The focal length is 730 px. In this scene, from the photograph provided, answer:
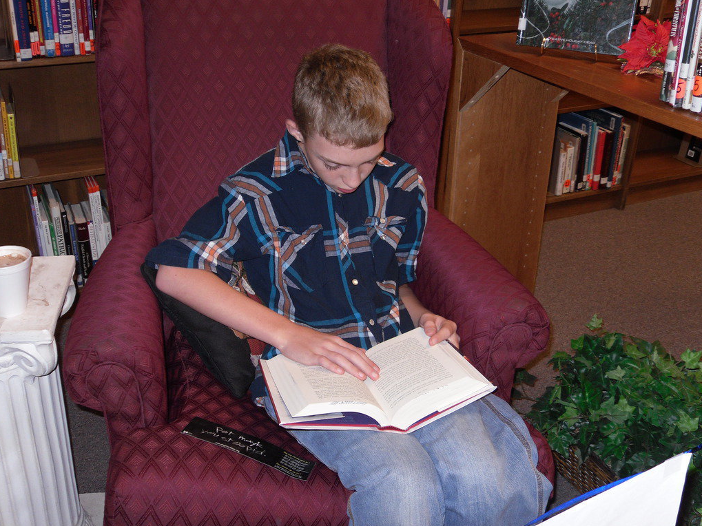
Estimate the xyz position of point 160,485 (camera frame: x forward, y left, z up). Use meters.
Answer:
(1.11, 0.29, -0.34)

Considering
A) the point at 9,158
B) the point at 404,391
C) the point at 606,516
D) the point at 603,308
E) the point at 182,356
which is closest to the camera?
the point at 606,516

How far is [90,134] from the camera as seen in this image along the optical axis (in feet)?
7.92

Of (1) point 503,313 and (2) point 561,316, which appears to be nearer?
(1) point 503,313

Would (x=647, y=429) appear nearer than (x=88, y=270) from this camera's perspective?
Yes

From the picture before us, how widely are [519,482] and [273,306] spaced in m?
0.53

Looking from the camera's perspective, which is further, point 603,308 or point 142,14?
point 603,308

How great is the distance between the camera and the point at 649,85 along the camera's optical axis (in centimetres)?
145

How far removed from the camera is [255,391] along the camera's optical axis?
132cm

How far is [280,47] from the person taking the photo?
1653 millimetres

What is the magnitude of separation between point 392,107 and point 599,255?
145cm

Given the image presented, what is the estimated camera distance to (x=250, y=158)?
164 cm

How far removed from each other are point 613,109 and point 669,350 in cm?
133

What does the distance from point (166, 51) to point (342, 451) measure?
967 millimetres

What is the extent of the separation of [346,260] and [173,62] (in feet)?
2.04

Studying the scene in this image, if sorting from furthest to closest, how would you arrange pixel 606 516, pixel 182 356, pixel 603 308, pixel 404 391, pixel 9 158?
pixel 603 308, pixel 9 158, pixel 182 356, pixel 404 391, pixel 606 516

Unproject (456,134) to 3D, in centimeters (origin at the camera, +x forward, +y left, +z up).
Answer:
(214, -31, 38)

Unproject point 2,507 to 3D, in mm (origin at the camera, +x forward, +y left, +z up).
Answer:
(1311, 634, -445)

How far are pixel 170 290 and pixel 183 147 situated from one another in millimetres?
457

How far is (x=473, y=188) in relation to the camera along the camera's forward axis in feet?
7.34

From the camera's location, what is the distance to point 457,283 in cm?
140

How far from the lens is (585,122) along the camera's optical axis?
3045mm

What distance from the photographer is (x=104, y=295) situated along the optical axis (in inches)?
50.2
